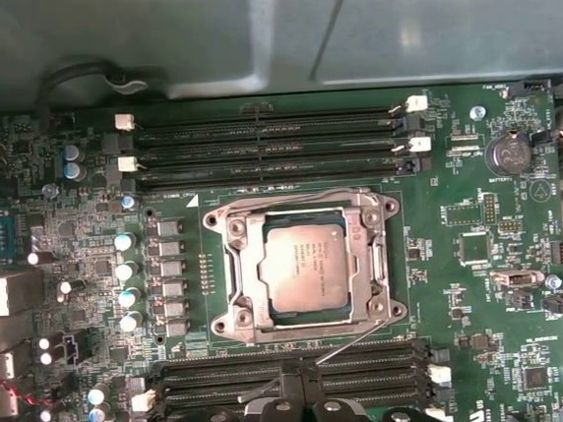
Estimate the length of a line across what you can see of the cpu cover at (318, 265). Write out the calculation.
Physical span ≈ 8.3 cm
Edges: (225, 272), (386, 260)
Span in the image = sqrt((386 - 225)^2 + (272 - 260)^2) = 161 px
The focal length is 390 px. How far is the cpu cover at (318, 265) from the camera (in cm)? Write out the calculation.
Depth = focal length * physical span / span in the image = 390 * 8.3 / 161 = 20.1 cm
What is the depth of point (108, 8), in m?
0.12
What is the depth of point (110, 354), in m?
0.20
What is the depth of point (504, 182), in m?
0.21
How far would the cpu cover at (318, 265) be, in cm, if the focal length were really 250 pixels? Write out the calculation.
Depth = focal length * physical span / span in the image = 250 * 8.3 / 161 = 12.9 cm
